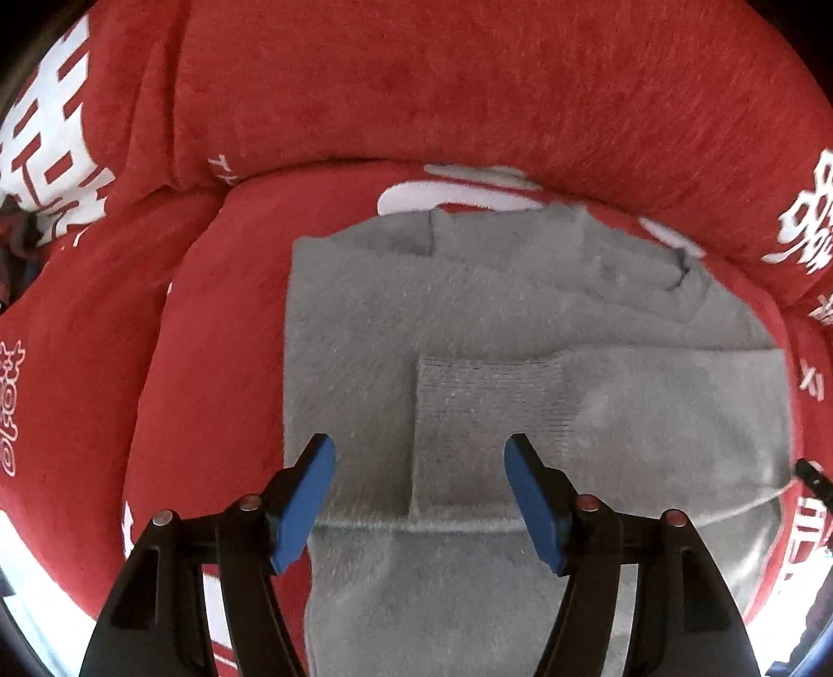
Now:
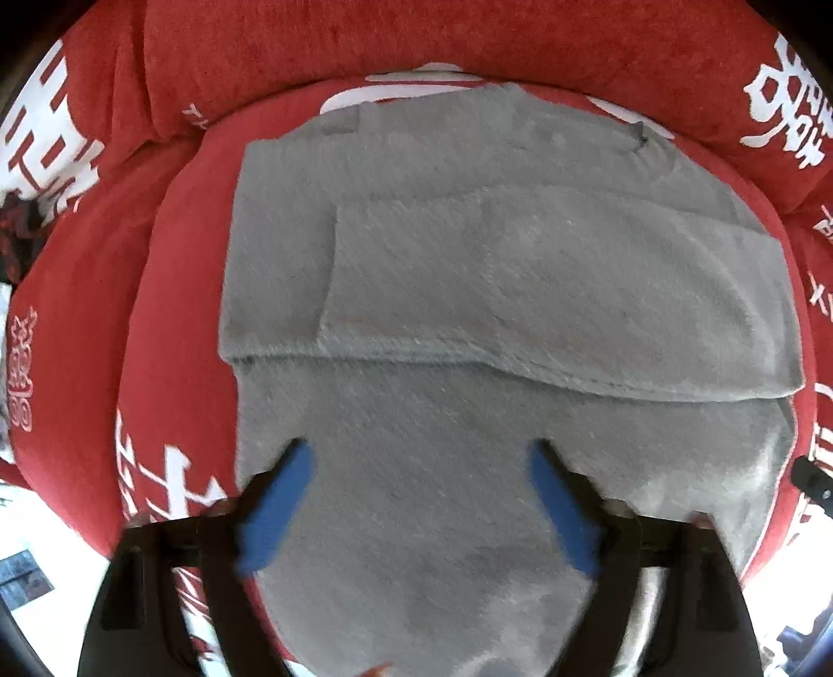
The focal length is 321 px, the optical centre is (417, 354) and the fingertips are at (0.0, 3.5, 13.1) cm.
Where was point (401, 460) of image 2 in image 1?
[478, 609]
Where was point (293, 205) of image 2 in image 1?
[365, 338]
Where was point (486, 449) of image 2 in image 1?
[551, 594]
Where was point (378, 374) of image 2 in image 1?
[464, 542]
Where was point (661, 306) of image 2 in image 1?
[689, 454]
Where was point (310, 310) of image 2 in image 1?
[395, 478]
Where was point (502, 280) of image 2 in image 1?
[575, 452]
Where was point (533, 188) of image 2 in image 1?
[604, 351]
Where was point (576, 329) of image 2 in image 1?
[626, 490]
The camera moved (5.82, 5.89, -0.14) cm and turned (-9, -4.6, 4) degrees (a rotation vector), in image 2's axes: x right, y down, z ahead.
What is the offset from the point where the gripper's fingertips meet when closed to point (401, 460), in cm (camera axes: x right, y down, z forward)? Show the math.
Same point in image 1: (478, 609)
Lens distortion: too large to triangulate
Depth ~ 14.3 cm
Right of the camera ~ -0.8 cm
Down from the camera ~ 4.9 cm
From the fingertips = (right, down, depth) - fingertips = (-0.8, 4.9, 14.3) - (0.0, 3.5, 13.1) = (-0.8, 1.4, 1.2) cm
Would the fingertips close on that exact spot? maybe
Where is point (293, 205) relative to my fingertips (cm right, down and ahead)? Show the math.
Same point in image 1: (365, 338)
Lens distortion: too large to triangulate
Depth ~ 16.3 cm
Right of the camera ~ -7.2 cm
Down from the camera ~ -8.6 cm
From the fingertips = (right, down, depth) - fingertips = (-7.2, -8.6, 16.3) - (0.0, 3.5, 13.1) = (-7.2, -12.1, 3.2) cm
Would the fingertips close on that exact spot? no
